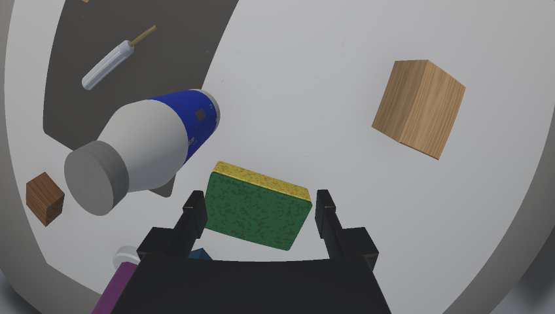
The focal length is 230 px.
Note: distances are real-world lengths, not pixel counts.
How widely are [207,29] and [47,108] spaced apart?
0.264 metres

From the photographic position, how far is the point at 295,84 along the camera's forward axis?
0.683 ft

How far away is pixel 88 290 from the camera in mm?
1280

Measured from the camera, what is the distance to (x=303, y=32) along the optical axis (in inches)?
7.50

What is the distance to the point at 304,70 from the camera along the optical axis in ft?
0.668

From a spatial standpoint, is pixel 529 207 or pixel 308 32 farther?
pixel 529 207

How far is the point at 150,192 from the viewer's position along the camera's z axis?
24.5 centimetres

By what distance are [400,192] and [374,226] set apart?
0.056 metres

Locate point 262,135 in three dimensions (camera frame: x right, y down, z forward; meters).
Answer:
(-0.015, -0.022, 0.225)

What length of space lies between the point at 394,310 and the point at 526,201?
2.073m

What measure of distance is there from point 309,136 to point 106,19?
266mm

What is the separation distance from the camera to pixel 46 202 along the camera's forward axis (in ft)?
0.677

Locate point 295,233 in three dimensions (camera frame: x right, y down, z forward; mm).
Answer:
(19, 79, 226)

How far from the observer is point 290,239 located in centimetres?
22.9

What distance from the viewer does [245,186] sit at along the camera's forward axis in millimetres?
205

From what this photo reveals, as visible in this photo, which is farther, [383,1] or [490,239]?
[490,239]

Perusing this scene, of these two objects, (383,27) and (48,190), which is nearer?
(383,27)
